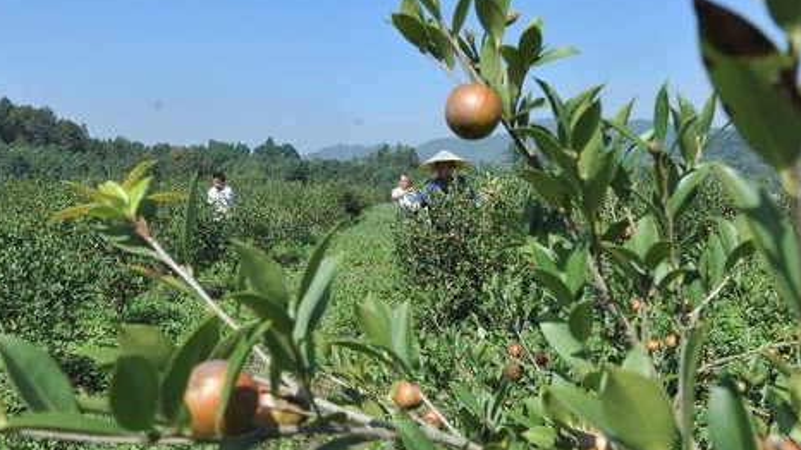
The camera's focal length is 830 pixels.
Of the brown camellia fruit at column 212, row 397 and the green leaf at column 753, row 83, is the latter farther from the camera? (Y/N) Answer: N
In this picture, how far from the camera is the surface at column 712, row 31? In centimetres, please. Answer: 24.2
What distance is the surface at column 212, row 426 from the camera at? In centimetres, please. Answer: 37.7
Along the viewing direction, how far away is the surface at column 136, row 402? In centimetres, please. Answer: 34.2
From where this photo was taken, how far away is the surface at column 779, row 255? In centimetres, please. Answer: 29.3
